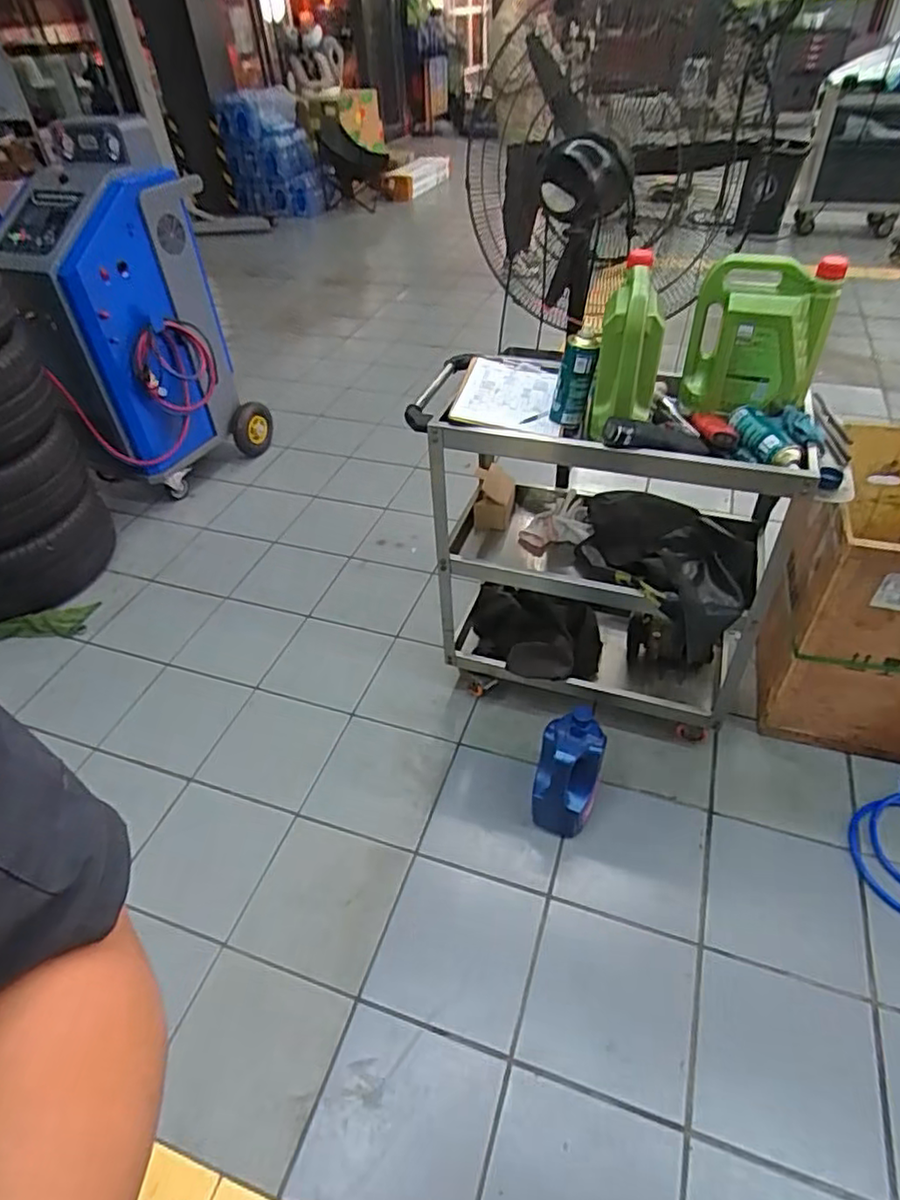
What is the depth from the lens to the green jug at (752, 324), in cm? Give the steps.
Opposite edges: (684, 406), (846, 260)
Physical span across the line of sight ≈ 40.6 cm
Span in pixels = √((846 − 684)² + (406 − 260)²) = 218 px
Focal length ≈ 650 px
Distance = focal length × physical span ÷ span in pixels = 650 × 40.6 ÷ 218 = 121.1 cm
